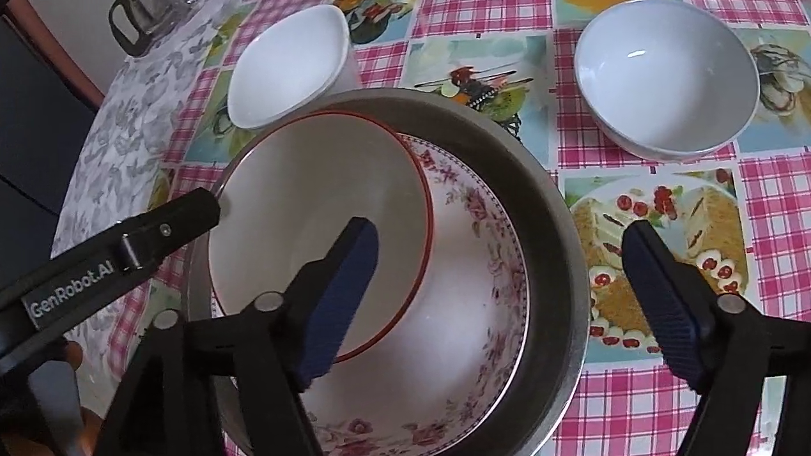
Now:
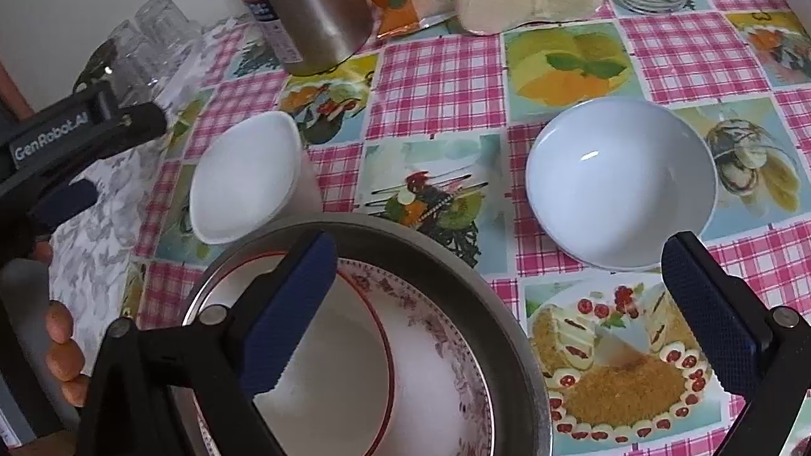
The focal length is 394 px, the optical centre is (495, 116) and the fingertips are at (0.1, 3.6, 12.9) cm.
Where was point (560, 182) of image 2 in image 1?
[607, 75]
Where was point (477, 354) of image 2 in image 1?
[518, 231]
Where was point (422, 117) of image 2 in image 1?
[469, 18]
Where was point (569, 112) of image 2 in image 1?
[615, 9]
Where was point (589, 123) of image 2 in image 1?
[636, 22]
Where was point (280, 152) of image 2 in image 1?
[326, 41]
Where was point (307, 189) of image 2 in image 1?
[352, 74]
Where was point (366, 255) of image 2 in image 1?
[410, 129]
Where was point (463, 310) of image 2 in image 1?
[507, 183]
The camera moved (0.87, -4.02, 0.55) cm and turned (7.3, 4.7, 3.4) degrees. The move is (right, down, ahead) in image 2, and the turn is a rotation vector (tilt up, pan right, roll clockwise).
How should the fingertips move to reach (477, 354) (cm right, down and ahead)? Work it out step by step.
In image 1: (518, 231)
Lens distortion: too large to triangulate
Depth ≈ 16.4 cm
Right of the camera ≈ -0.9 cm
Down from the camera ≈ 11.4 cm
From the fingertips = (right, down, depth) - fingertips = (-0.9, 11.4, 16.4) - (0.1, 3.6, 12.9) = (-1.0, 7.8, 3.5) cm
Between the fingers? no
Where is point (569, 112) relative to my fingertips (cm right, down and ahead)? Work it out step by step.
In image 1: (615, 9)
Lens distortion: too large to triangulate
Depth ≈ 24.7 cm
Right of the camera = (x - centre x) × depth / focal length = (569 - 495) × 24.7 / 394 = 4.6 cm
Down from the camera = (y - centre y) × depth / focal length = (112 - 116) × 24.7 / 394 = -0.3 cm
From the fingertips = (right, down, depth) - fingertips = (4.6, -0.3, 24.7) - (0.1, 3.6, 12.9) = (4.5, -3.9, 11.8) cm
Between the fingers? no
